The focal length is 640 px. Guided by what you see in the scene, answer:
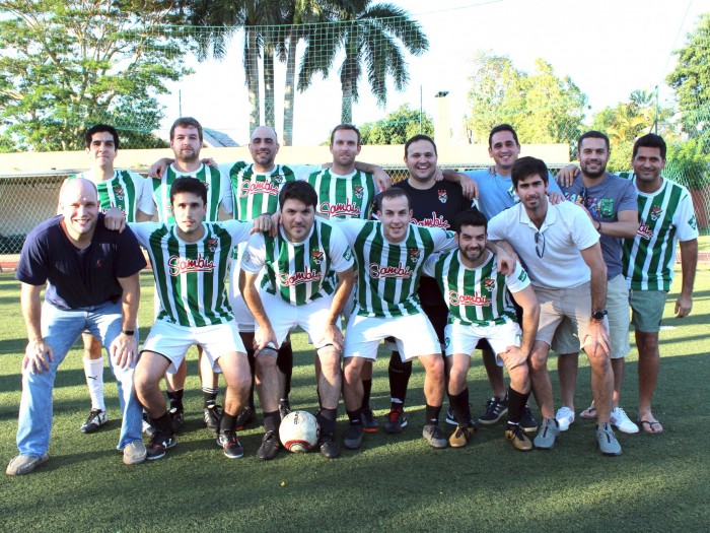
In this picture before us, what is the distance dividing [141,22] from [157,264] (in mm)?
24652

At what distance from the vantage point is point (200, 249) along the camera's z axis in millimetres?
4234

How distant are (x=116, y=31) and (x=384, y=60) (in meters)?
11.0

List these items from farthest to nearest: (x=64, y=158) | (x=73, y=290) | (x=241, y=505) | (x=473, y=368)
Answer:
1. (x=64, y=158)
2. (x=473, y=368)
3. (x=73, y=290)
4. (x=241, y=505)

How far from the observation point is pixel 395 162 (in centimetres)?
2347

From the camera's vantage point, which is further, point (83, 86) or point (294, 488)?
point (83, 86)

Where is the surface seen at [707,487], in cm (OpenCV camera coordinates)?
(187, 117, 341)

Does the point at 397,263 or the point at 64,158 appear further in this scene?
the point at 64,158

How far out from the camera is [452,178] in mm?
4859

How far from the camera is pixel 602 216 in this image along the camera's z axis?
451 cm

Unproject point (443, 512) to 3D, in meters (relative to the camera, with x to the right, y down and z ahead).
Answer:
(0.44, 1.22, 3.20)

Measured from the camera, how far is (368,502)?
3332 millimetres

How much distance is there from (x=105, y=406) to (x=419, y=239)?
282 centimetres

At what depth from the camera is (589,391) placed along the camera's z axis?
5391mm

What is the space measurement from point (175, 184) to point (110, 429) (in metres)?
1.84

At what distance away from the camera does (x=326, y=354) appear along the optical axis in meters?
4.29

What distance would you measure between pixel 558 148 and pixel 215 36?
1300 cm

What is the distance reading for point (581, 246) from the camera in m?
4.10

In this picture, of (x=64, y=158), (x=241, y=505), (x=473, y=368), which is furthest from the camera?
(x=64, y=158)

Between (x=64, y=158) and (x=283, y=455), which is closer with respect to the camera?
(x=283, y=455)

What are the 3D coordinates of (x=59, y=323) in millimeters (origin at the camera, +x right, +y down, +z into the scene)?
(-1866, 358, 4055)

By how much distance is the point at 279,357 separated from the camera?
4.73 metres

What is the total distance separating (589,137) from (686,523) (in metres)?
2.54
